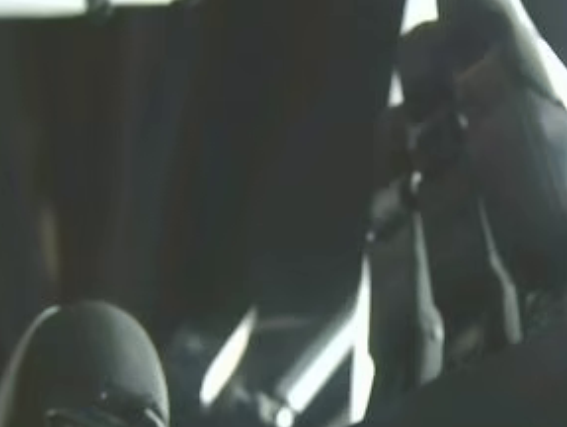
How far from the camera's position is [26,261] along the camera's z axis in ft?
2.873

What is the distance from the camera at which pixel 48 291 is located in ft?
2.901

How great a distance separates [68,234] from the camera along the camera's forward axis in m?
0.871

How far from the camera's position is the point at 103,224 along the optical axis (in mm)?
849

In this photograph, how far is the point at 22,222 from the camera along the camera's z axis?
0.868 m
